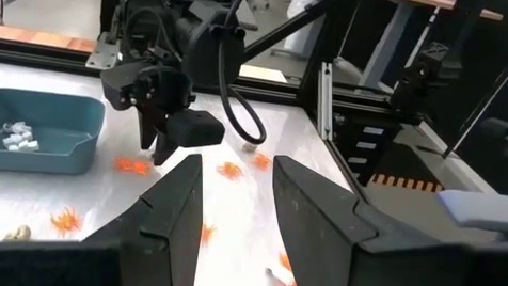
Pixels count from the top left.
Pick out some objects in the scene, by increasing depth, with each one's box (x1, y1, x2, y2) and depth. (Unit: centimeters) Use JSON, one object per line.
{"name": "white plastic piece", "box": [268, 264, 295, 286], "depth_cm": 35.6}
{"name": "orange spiky toy", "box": [50, 207, 81, 237], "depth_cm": 36.8}
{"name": "white plastic piece", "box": [12, 122, 32, 134], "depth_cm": 45.9}
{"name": "orange spiky toy", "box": [218, 162, 242, 180], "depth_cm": 49.6}
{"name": "orange spiky toy", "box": [253, 154, 271, 171], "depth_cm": 53.1}

